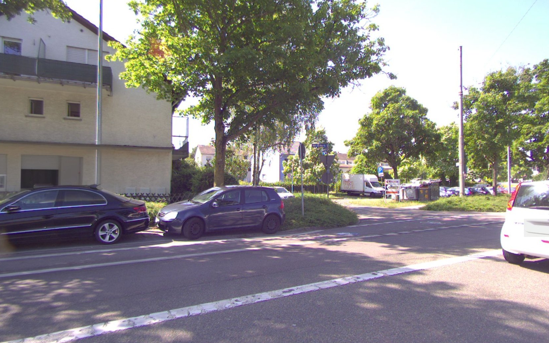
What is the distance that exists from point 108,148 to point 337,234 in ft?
43.7

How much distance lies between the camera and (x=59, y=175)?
16.0 meters

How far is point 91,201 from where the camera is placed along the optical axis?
26.3 feet

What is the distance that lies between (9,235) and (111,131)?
1091cm

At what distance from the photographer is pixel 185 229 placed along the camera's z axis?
9123 millimetres

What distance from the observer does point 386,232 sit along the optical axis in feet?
32.7

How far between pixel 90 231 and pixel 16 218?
1551 millimetres

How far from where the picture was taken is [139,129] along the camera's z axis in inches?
694

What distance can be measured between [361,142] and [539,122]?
1757cm

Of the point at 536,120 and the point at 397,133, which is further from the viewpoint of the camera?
the point at 536,120

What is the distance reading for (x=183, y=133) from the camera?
1978cm

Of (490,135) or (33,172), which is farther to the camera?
(490,135)

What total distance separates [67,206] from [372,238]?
7750 millimetres

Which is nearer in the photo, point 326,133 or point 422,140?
point 422,140

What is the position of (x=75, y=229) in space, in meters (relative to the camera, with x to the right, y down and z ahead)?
(-4.87, 1.36, 7.77)

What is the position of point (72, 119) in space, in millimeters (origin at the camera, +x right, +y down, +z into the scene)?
(-10275, -2530, 16305)

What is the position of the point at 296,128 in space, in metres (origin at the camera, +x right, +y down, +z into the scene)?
(1.48, -2.76, 21.72)

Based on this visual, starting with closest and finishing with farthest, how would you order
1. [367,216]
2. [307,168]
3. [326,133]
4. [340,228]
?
[340,228]
[367,216]
[307,168]
[326,133]

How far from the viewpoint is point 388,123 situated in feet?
90.0

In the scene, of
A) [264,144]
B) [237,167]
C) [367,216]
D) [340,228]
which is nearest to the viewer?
[340,228]

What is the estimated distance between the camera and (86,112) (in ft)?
54.3

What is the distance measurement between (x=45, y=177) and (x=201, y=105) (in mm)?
8897

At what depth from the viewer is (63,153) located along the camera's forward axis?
16.1 metres
